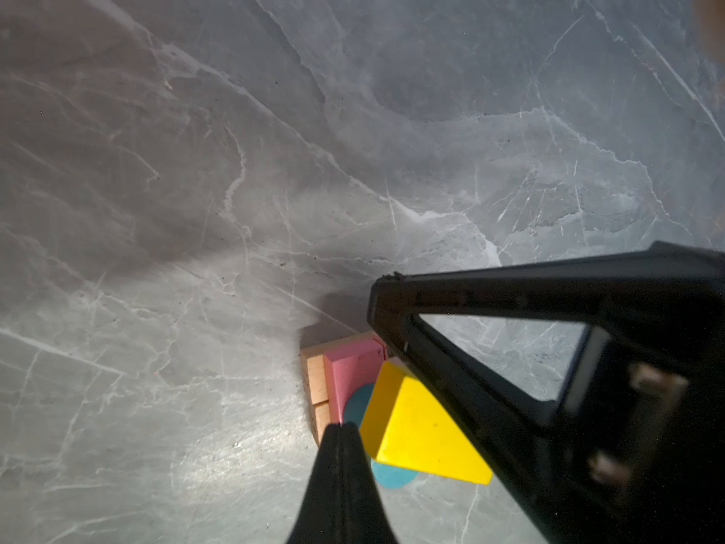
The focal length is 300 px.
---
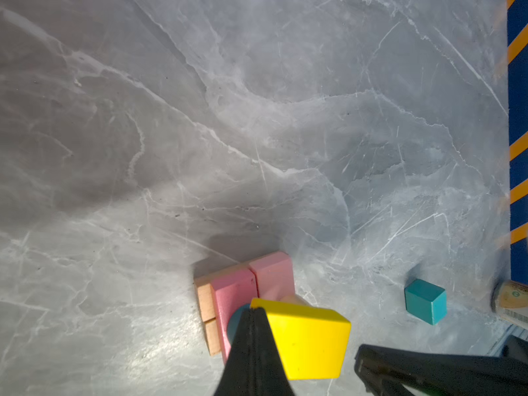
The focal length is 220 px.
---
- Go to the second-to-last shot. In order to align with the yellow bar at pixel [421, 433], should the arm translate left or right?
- right
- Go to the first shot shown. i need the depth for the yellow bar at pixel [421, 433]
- 0.112 m
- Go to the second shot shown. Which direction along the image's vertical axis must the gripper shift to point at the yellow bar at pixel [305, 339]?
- down
